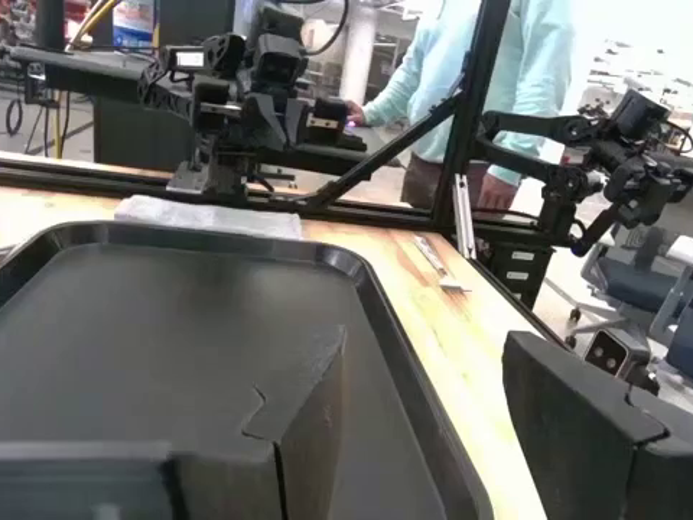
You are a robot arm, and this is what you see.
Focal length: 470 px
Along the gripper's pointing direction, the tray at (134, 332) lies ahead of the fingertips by 21 cm.
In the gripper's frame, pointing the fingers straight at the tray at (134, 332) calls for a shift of 19 cm to the left and 11 cm down.
